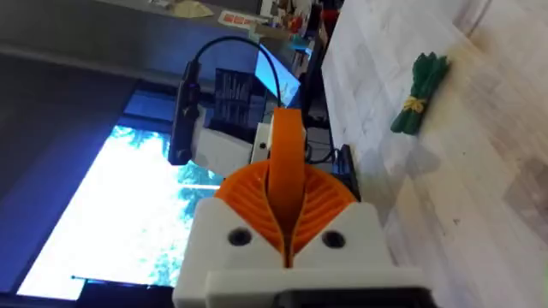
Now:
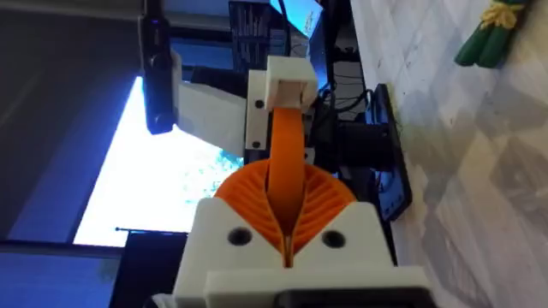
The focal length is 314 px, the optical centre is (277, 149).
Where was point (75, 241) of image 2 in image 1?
[20, 291]
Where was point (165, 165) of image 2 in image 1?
[132, 214]
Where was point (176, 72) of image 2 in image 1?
[199, 121]
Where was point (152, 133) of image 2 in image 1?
[172, 164]
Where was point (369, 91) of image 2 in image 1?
[336, 150]
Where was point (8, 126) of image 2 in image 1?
out of view
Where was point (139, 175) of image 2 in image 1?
[104, 223]
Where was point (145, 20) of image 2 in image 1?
[185, 84]
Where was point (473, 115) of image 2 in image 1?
[403, 165]
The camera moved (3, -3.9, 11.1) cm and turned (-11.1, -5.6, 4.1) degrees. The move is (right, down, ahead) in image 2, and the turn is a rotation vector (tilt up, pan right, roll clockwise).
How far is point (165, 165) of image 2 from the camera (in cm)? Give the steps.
Same point in image 1: (132, 214)
Lens distortion: small
Corrected for the turn = (132, 214) rotated by (11.1, 5.6, -4.1) degrees = (173, 159)
Disparity in x = 173 − 165 = 8 px, too small to triangulate
Depth by eye ≈ 266.3 cm
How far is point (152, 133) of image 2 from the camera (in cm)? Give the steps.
Same point in image 1: (172, 164)
Lens distortion: small
Corrected for the turn = (172, 164) rotated by (11.1, 5.6, -4.1) degrees = (204, 110)
Disparity in x = 204 − 152 = 52 px
Pixels from centre = 204 − 277 = -73 px
Depth = (focal length × move right − pixels from centre × move ahead) ÷ disparity = (314 × 3 − (-73) × 11.1) ÷ 52 = (942 − (-810.3)) ÷ 52 = 1752.3 ÷ 52 = 33.7 cm
